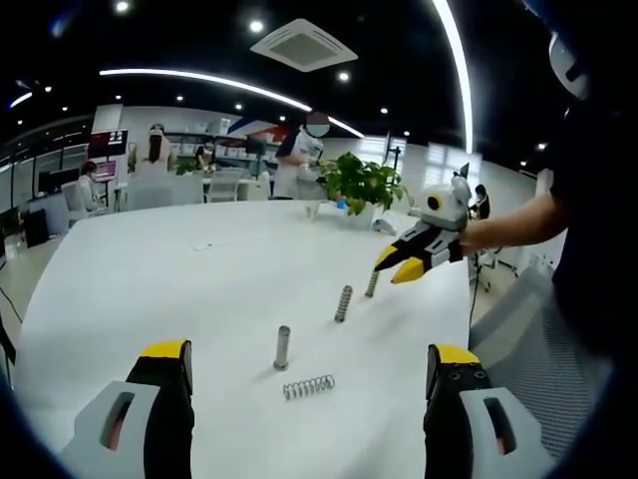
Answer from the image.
Tell me how far into the scene the spot at (173, 130) sits, measured from the camera.
A: 645 cm
B: 180 cm
C: 341 cm
D: 1220 cm
Answer:
C
What depth does the camera see the spot at (194, 337) at?
A: 42 cm
B: 11 cm
C: 22 cm
Answer:
C
Depth-wise, the spot at (331, 89) or the spot at (380, 244): which comes first?
A: the spot at (331, 89)
B: the spot at (380, 244)
Answer:
B
Which one is more distant from the lens: the spot at (455, 239) or the spot at (191, 335)?
A: the spot at (191, 335)
B: the spot at (455, 239)
Answer:
B
Give me the depth of the spot at (176, 180).
A: 98 cm
B: 62 cm
Answer:
A
